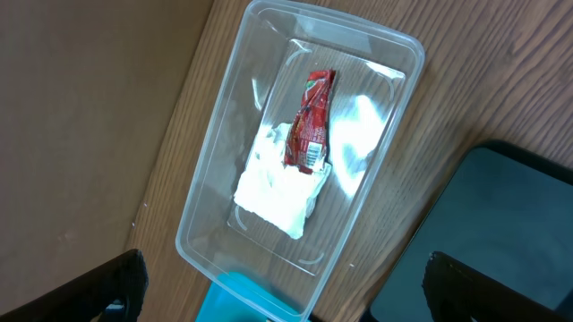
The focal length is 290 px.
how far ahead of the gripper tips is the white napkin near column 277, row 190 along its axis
about 277 mm
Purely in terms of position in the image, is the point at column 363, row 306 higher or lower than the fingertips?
lower
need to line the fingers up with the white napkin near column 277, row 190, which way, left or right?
left
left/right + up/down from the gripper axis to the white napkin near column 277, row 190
left: 10 mm / down: 135 mm
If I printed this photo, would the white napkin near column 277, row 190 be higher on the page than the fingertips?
yes
